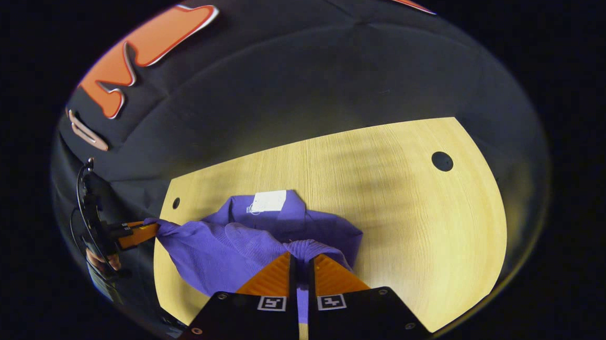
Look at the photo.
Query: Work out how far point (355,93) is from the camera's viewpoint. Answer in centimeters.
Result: 28 centimeters
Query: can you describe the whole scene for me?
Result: a crumpled purple cloth with a whitish patch on it lies on a light wood-look table, with orange and black gripper jaws at the bottom of the view and another gripper holding the cloth on the left. behind the table is a dark backdrop with big orange shapes edged in white, and the view is rounded like a fisheye lens.
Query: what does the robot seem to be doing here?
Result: it looks like two grippers are handling a piece of purple cloth on a table, maybe to fold or spread it.
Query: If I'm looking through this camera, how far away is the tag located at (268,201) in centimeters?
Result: 37 centimeters
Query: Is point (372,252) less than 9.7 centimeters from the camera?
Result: No
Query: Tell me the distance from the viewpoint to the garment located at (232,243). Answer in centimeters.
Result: 16 centimeters
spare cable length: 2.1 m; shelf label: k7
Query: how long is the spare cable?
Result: the spare cable is 2.1 m long.
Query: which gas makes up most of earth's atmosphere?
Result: nitrogen
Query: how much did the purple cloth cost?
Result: can't tell from the photo
